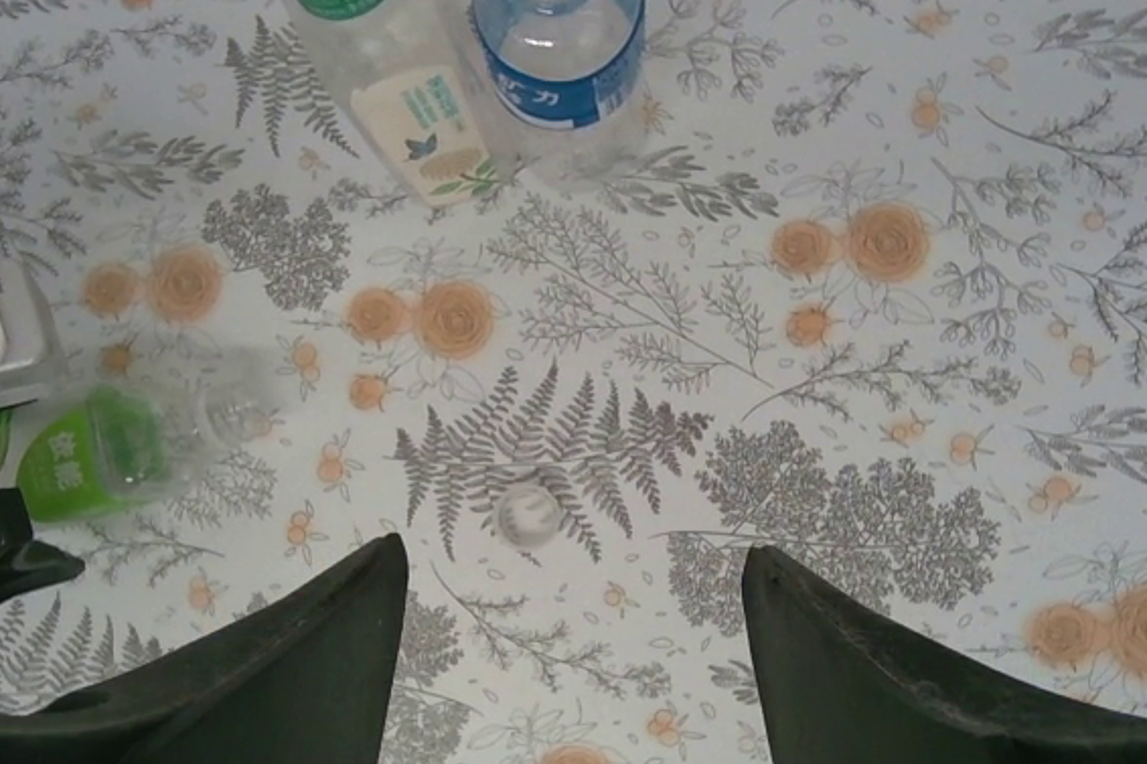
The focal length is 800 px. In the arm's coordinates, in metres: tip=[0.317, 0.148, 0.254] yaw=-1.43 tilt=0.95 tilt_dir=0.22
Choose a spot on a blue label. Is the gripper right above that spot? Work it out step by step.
Blue label: at (564, 100)
Spot straight below the gripper: (635, 537)
Offset right in the picture ≈ -0.022 m
Offset up in the picture ≈ 0.168 m
Picture right, in the arm's axes = (cos(yaw), sin(yaw)) = (cos(-1.43), sin(-1.43)) = (0.140, -0.990)
Picture up, in the arm's axes = (-sin(yaw), cos(yaw)) = (0.990, 0.140)
Move = offset right × picture right + offset up × picture up = -0.022 × (0.140, -0.990) + 0.168 × (0.990, 0.140) = (0.163, 0.045) m
New position = tip + move = (0.317, 0.148) + (0.163, 0.045) = (0.480, 0.193) m
Distance to move = √(0.163² + 0.045²) = 0.169 m
Lined up (within 0.02 m)? 0.169 ≥ 0.02, so no
